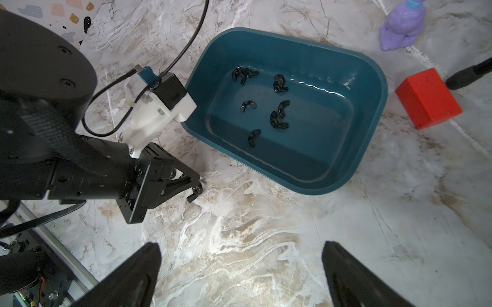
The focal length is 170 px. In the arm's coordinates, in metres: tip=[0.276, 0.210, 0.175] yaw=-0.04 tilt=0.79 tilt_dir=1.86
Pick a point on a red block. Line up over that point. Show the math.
Red block: at (426, 97)
Spot straight below the gripper: (279, 223)
Gap right in the image ~ 0.177 m
Gap up in the image ~ 0.135 m
Image right, in the arm's axes = (cos(yaw), sin(yaw)) = (cos(-0.04), sin(-0.04)) = (0.999, -0.040)
Image up, in the arm's axes = (-sin(yaw), cos(yaw)) = (0.040, 0.999)
Move = gap right * image right + gap up * image up = 0.177 * (0.999, -0.040) + 0.135 * (0.040, 0.999) = (0.182, 0.128) m
New position = tip + move = (0.276, 0.210) + (0.182, 0.128) = (0.458, 0.338) m
Distance to move = sqrt(0.182**2 + 0.128**2) = 0.223 m
Lined up before the move (within 0.02 m)? 0.223 >= 0.02, so no
